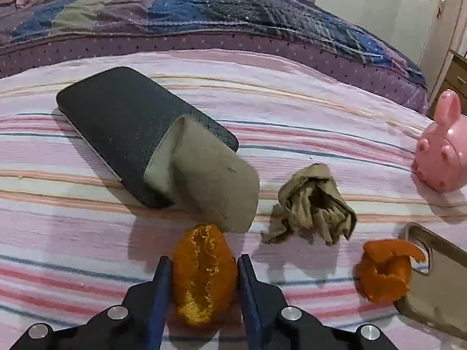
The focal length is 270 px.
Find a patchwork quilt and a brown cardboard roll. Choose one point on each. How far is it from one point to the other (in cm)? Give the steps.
Patchwork quilt: at (203, 16), depth ~ 60.1 cm
Brown cardboard roll: at (216, 188), depth ~ 12.2 cm
Offset in the image plane ~ 49.2 cm
Depth offset = 60.1 - 12.2 = 47.9 cm
Total distance = sqrt(offset in the image plane**2 + depth offset**2) = sqrt(49.2**2 + 47.9**2) = 68.7 cm
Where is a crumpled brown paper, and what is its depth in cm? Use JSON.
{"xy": [311, 209], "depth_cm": 13.0}
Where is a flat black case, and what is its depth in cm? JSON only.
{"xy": [125, 127], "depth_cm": 17.5}
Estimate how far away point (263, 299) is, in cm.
8.8
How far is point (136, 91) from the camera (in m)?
0.200
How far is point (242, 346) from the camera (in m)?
0.107
